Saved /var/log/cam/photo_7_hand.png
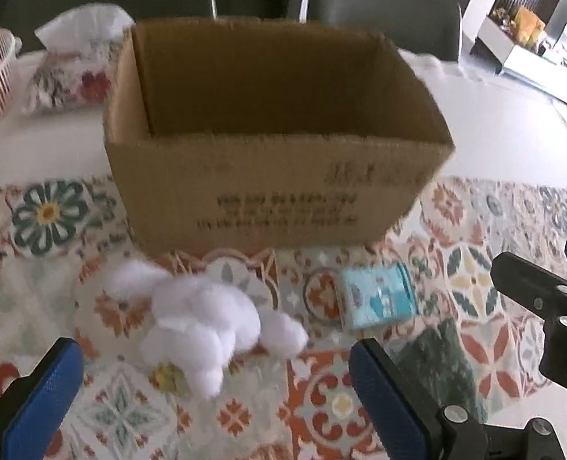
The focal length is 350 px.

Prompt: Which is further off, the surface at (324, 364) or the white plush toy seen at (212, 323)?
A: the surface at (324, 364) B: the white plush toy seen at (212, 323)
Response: A

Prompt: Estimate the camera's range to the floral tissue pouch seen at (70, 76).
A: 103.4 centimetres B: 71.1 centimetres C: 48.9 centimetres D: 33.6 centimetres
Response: D

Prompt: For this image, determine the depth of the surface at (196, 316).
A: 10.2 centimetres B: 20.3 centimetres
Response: B

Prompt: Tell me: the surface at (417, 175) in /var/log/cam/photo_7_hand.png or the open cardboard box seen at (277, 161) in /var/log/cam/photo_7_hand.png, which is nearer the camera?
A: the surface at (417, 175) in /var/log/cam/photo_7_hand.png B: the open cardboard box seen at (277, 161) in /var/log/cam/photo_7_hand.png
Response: B

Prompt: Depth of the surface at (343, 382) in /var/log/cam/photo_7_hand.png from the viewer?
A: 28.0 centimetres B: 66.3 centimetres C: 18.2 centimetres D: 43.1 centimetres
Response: A

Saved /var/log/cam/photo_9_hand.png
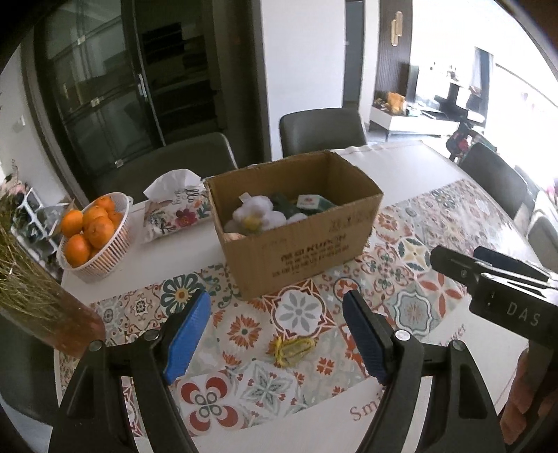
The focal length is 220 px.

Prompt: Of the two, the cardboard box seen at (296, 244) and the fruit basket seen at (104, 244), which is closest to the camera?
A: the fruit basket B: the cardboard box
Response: B

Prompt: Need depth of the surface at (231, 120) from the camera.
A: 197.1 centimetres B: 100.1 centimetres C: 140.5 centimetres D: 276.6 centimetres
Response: C

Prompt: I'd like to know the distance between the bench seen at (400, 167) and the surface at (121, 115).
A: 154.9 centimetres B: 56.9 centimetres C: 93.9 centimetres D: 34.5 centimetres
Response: A

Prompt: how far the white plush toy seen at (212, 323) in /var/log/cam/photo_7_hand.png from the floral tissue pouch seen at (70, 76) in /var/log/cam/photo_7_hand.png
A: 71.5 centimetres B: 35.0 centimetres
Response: B

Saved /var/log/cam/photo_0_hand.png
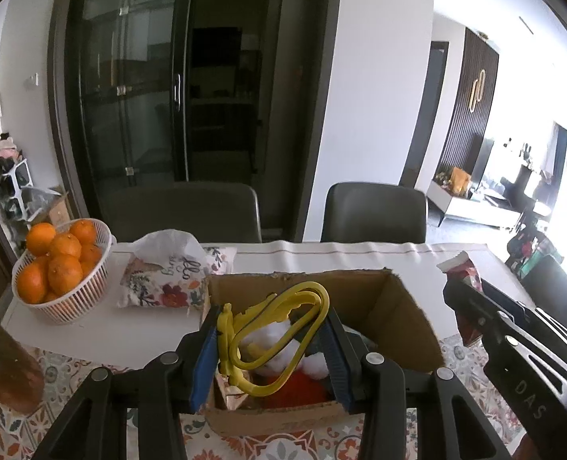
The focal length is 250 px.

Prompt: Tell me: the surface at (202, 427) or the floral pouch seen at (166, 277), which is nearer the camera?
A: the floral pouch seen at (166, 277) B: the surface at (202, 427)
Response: B

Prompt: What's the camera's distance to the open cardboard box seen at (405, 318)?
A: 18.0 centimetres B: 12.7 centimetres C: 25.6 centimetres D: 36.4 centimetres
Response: C

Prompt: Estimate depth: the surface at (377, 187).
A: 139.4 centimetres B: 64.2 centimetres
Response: B

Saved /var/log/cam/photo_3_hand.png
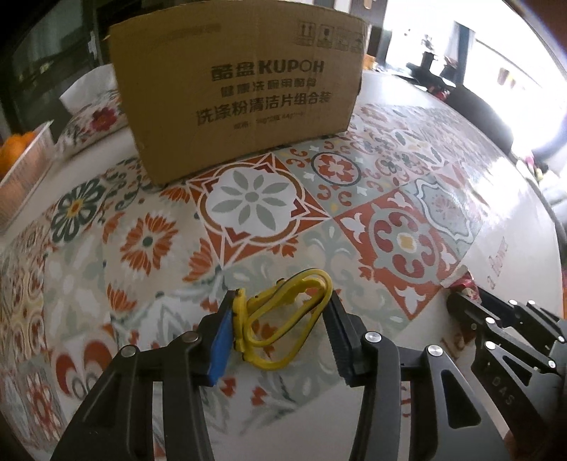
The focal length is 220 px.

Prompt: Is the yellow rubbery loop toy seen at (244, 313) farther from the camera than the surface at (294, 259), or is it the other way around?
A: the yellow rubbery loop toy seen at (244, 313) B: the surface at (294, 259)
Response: B

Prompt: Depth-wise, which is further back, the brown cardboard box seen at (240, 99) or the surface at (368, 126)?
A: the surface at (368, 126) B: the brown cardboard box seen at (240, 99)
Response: A

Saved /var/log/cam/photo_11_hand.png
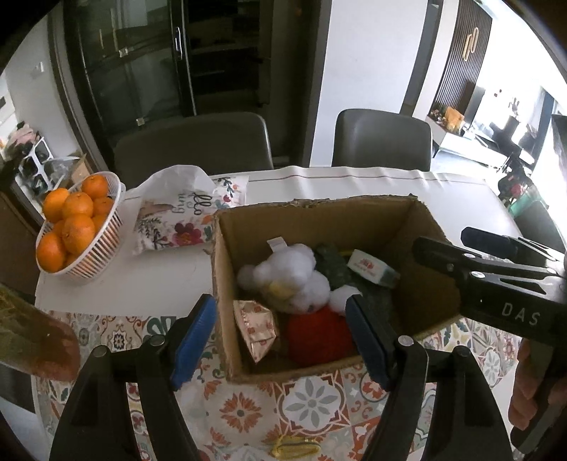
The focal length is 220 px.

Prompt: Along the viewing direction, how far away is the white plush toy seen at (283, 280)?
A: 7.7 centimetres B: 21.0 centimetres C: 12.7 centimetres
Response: B

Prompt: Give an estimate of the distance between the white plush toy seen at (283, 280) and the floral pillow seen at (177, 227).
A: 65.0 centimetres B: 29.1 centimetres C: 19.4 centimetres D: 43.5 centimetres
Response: C

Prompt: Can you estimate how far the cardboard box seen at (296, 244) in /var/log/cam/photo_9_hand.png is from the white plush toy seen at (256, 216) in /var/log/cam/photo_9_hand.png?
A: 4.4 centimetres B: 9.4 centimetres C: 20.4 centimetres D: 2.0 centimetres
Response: B

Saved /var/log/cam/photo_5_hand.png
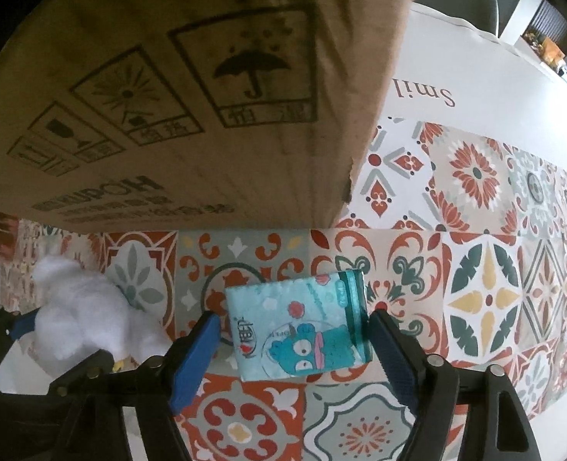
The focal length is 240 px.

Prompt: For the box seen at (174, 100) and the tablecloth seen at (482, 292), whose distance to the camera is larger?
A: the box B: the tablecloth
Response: B

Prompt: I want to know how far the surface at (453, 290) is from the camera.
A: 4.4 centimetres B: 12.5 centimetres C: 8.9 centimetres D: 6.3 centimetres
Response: B

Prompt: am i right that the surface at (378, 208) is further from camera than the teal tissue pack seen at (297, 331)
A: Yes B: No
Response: A

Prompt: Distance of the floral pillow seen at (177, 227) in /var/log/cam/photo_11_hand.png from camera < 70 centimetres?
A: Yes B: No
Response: A

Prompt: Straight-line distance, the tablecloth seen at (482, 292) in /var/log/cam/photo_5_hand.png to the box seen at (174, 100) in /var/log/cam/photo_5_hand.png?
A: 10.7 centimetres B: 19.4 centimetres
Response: B

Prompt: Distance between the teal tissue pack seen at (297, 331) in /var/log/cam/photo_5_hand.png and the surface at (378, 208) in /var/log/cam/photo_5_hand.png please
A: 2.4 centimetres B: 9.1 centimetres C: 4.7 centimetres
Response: B

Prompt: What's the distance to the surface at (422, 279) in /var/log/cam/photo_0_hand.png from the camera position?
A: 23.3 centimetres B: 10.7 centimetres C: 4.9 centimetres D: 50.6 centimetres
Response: D

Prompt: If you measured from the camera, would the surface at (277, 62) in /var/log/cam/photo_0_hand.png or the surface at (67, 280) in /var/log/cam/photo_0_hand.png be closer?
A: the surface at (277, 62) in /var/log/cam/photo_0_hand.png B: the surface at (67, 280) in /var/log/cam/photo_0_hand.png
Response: B

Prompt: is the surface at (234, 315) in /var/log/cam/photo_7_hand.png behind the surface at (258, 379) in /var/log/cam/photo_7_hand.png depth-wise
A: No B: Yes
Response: A

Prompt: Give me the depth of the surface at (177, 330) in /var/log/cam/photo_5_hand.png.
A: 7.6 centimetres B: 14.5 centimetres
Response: B

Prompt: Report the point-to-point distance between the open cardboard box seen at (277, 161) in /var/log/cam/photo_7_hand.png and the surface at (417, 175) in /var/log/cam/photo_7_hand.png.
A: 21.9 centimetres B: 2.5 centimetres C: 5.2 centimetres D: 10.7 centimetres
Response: D

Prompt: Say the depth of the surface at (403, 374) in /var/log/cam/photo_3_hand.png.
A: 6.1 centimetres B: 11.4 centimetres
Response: A

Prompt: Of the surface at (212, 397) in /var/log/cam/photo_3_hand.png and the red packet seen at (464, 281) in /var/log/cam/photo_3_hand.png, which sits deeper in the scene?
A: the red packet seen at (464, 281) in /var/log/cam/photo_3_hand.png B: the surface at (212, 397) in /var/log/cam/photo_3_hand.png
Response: A

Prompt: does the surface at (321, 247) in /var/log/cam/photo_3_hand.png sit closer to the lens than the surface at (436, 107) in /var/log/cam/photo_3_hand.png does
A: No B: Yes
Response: B

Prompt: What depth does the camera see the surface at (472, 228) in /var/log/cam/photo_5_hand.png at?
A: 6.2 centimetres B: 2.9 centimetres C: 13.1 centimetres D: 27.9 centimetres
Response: C

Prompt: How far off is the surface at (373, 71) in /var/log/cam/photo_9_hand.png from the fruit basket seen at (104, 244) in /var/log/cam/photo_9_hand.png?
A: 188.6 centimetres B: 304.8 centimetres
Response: B

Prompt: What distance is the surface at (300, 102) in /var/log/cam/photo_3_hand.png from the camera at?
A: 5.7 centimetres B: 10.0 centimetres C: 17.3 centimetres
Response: C

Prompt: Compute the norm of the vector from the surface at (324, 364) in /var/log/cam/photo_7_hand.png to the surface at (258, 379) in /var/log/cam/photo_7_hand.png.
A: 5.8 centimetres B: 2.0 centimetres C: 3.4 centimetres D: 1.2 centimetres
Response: A

